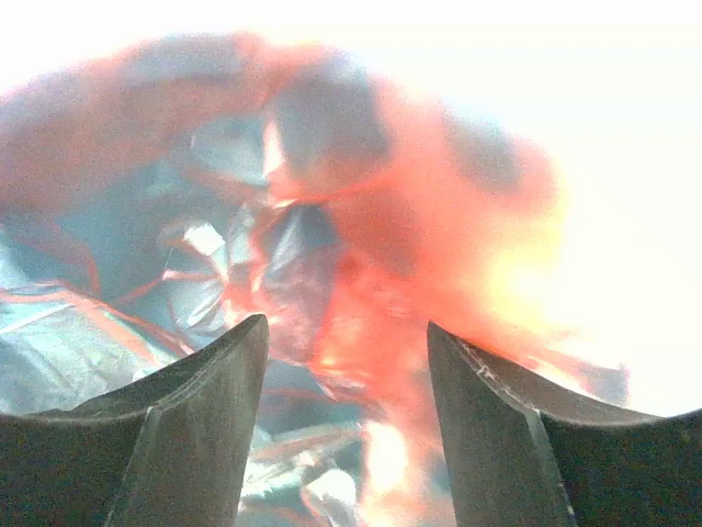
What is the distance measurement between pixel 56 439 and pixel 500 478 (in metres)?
0.07

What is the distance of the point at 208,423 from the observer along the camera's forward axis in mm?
88

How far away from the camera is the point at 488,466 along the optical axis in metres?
0.08

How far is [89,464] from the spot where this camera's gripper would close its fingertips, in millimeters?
102

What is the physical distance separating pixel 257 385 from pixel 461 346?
0.06 metres

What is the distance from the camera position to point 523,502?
0.223ft

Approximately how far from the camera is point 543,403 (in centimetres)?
7.5

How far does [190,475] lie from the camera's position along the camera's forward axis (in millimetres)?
78

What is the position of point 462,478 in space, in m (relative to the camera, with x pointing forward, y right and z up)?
(0.103, 0.027, -0.050)

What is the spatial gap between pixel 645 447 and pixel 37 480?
0.209 feet

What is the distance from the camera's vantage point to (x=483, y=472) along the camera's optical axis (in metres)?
0.09

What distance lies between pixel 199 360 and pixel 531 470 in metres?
0.07

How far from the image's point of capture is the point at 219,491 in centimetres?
9.5

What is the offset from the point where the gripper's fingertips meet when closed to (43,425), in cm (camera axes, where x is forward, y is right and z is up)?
(-10.6, -3.0, 0.3)

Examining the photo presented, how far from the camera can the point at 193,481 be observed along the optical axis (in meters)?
0.08

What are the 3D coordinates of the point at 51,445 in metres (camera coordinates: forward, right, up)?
(0.046, -0.032, -0.019)

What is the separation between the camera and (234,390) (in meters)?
0.10

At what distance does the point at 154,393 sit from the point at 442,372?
0.08m

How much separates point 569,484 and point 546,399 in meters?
0.02

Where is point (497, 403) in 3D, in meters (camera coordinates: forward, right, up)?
(0.079, 0.027, -0.025)
